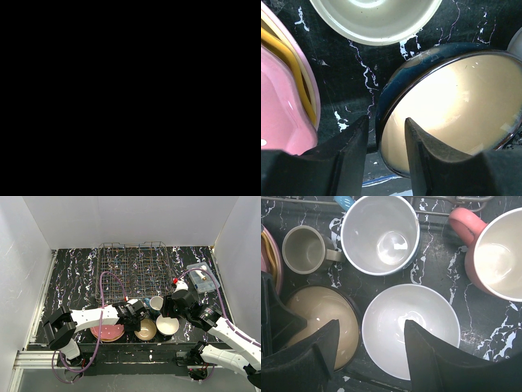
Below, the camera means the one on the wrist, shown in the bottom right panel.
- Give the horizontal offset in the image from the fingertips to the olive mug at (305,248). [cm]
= left: 9.7
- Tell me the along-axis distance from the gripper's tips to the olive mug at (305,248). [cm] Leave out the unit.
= 18.3
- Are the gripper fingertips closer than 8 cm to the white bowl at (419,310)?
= No.
